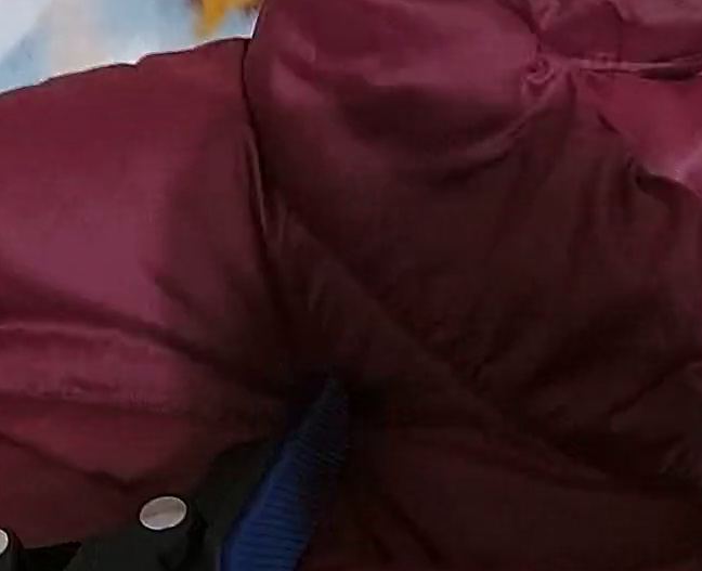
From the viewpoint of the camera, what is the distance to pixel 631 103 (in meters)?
0.090

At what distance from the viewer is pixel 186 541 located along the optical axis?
7.6cm

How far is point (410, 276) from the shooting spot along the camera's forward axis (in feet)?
0.315

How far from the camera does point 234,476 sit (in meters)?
0.087

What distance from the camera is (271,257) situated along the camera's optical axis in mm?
105

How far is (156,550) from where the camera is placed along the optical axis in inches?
2.91

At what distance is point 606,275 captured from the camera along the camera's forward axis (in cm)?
8.6

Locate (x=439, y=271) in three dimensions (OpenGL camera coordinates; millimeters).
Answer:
(13, 2, -95)

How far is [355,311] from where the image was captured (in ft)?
0.329

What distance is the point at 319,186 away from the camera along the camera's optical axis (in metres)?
0.098
